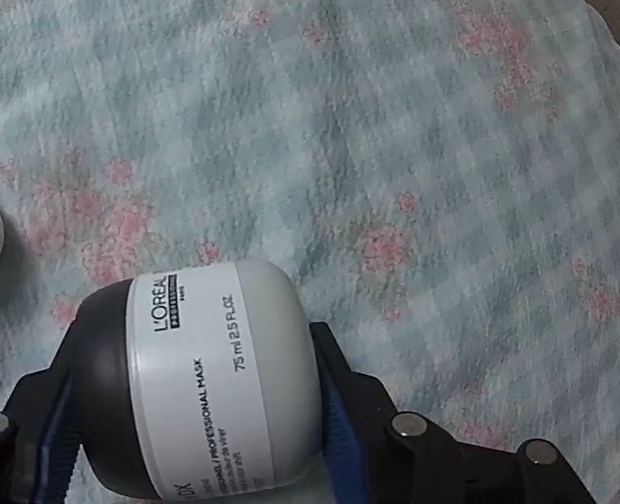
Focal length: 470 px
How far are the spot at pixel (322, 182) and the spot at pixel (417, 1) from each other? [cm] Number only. 8.4
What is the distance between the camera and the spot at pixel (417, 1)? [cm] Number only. 15.5
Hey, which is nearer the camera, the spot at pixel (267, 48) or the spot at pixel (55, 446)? spot at pixel (55, 446)
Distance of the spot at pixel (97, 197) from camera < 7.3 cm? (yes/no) No
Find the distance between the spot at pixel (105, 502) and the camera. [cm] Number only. 11.3
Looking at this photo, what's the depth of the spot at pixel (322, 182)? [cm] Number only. 13.7
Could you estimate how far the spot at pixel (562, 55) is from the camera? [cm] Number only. 17.4
